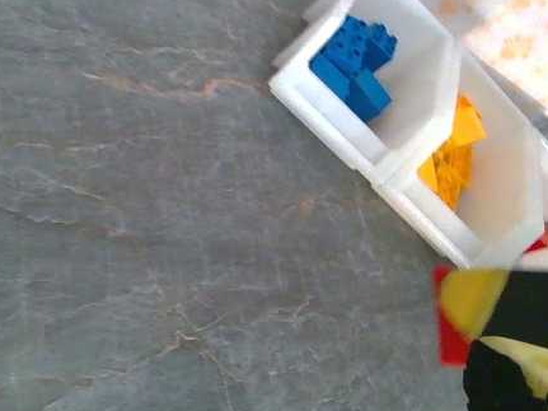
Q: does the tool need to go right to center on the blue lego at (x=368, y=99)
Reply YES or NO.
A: YES
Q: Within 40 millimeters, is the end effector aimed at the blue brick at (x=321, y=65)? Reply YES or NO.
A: NO
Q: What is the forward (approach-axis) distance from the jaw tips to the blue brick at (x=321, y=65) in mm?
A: 337
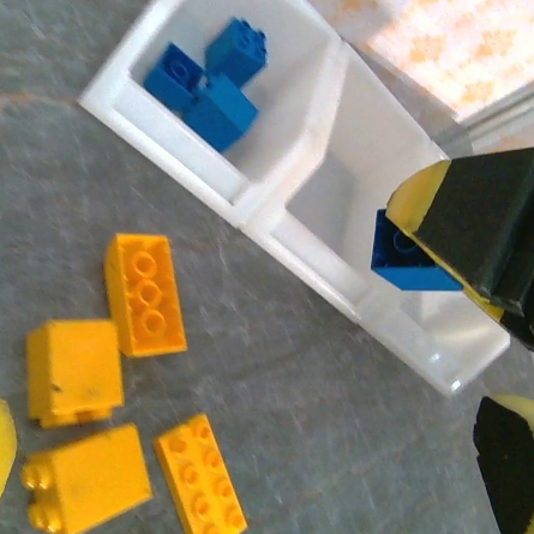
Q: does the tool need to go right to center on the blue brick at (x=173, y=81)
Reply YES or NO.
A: NO
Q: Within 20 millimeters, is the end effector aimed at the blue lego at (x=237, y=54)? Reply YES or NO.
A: NO
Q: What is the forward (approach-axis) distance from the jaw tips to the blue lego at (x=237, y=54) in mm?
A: 308
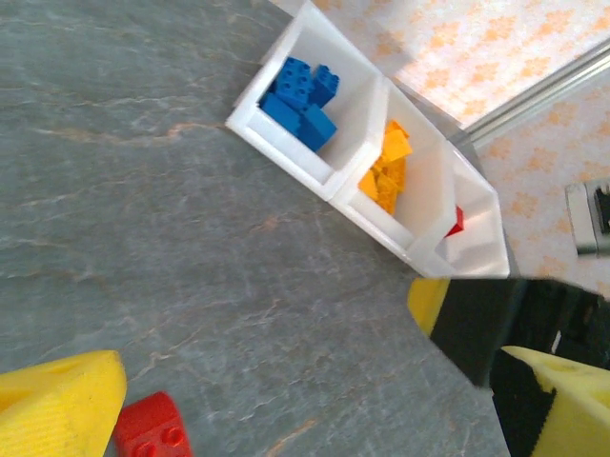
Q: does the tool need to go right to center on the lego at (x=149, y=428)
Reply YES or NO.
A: NO
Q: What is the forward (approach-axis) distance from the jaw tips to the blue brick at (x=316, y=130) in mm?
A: 327
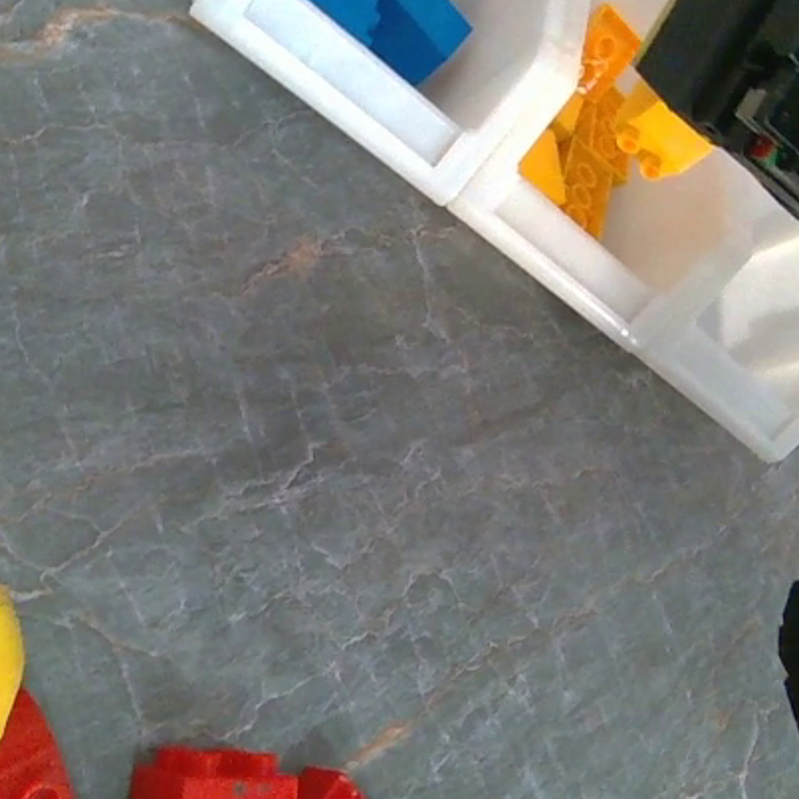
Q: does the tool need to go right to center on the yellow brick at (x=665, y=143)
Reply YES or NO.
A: YES
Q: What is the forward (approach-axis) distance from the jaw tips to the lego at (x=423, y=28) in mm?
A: 286
